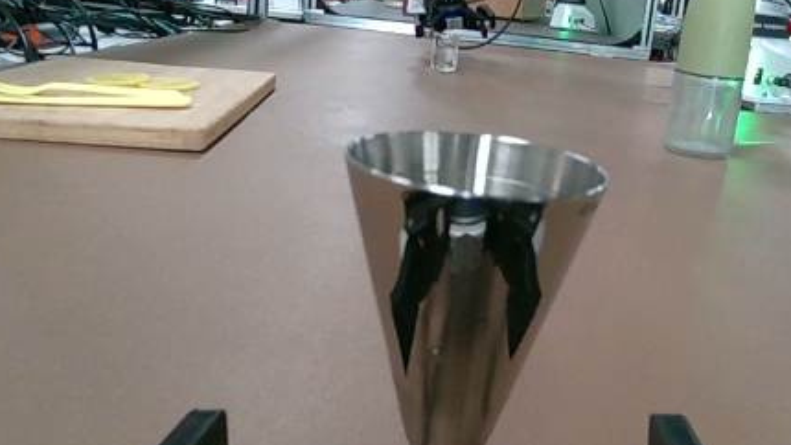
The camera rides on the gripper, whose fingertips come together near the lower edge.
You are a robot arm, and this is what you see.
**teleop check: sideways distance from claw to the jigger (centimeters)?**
0.9cm to the right

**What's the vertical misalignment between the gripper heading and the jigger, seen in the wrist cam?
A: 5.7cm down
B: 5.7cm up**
B: 5.7cm up

